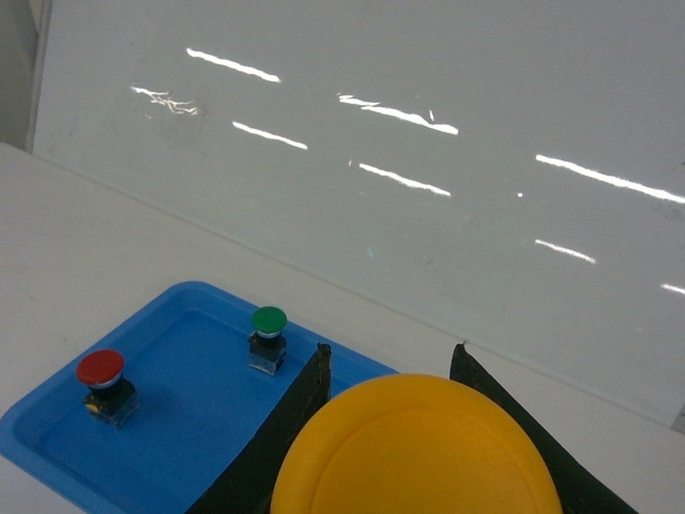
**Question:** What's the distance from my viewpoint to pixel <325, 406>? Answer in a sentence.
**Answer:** Relative to the camera, pixel <325, 406> sits at a depth of 0.073 m.

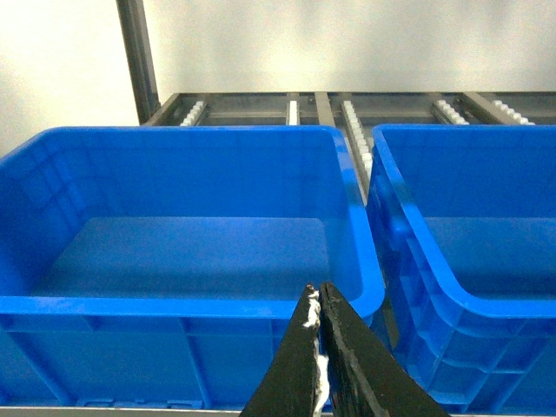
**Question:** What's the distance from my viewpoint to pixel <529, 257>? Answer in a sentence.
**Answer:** Relative to the camera, pixel <529, 257> sits at a depth of 0.503 m.

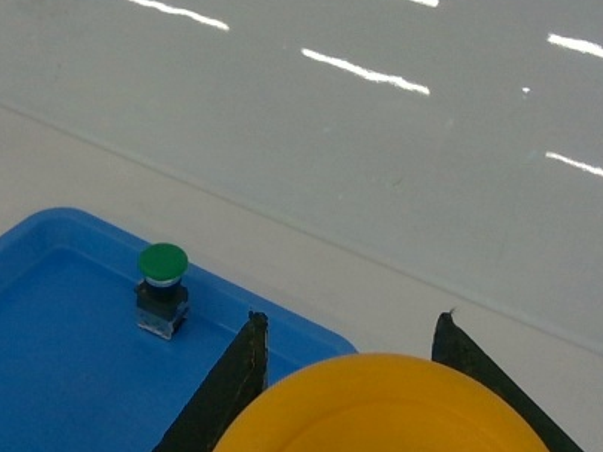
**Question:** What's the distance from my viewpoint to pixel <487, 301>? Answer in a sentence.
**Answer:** Relative to the camera, pixel <487, 301> sits at a depth of 0.590 m.

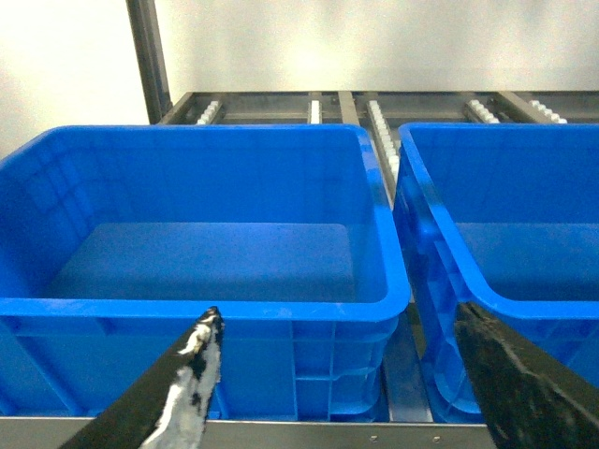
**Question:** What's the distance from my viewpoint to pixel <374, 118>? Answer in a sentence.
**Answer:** Relative to the camera, pixel <374, 118> sits at a depth of 0.980 m.

